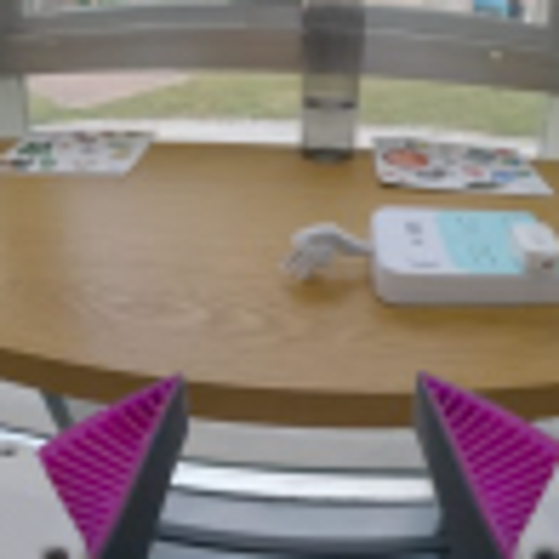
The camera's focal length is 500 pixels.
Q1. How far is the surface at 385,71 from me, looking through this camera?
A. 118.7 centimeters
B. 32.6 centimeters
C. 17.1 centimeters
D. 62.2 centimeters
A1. D

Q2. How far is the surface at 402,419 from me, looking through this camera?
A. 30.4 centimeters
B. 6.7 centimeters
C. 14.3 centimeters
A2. A

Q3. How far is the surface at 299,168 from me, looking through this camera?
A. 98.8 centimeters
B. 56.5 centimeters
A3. B

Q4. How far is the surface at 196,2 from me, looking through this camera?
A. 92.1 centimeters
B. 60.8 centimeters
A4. B

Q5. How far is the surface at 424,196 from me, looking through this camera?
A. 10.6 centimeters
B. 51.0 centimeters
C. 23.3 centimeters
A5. B

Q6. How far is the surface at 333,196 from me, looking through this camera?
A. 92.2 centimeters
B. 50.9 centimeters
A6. B

